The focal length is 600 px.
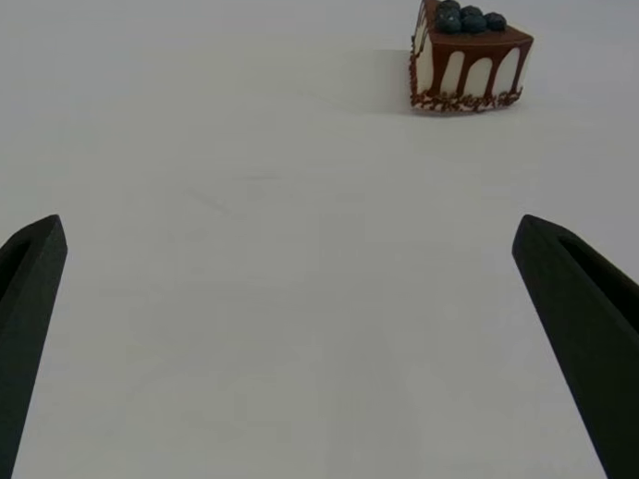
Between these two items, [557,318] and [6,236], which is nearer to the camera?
[557,318]

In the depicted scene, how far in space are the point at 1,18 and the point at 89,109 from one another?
0.17m

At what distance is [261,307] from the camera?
0.838 feet

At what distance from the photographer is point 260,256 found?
0.914 feet

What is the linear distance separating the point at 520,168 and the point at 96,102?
0.26m

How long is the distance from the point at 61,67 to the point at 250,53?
135 millimetres

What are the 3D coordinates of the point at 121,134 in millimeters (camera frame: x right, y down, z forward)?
(-118, -62, 346)

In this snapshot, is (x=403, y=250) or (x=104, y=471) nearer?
(x=104, y=471)

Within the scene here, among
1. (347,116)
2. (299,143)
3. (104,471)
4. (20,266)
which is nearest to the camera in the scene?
(20,266)

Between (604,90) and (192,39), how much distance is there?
297 mm

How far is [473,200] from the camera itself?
1.074ft

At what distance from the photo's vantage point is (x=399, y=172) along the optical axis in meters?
0.34

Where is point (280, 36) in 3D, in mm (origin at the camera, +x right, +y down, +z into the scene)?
(-31, -156, 465)

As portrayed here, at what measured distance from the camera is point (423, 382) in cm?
23.5

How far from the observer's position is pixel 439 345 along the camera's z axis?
0.25m

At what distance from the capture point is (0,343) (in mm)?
80

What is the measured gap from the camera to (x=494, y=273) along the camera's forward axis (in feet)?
0.94
